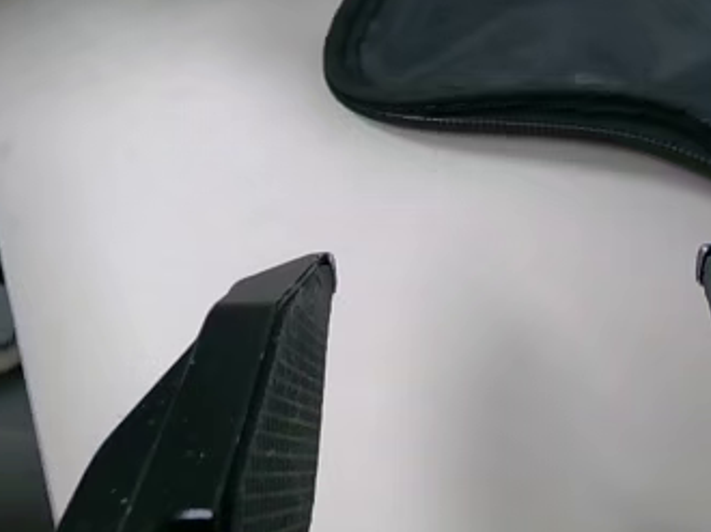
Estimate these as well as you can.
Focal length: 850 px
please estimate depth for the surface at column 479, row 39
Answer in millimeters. 227 mm
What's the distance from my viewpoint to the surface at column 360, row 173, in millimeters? 213 mm
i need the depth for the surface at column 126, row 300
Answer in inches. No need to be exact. 8 in
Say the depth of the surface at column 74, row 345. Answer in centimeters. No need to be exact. 21 cm
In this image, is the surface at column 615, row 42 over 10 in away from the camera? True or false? false
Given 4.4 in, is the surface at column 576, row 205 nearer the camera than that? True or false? false
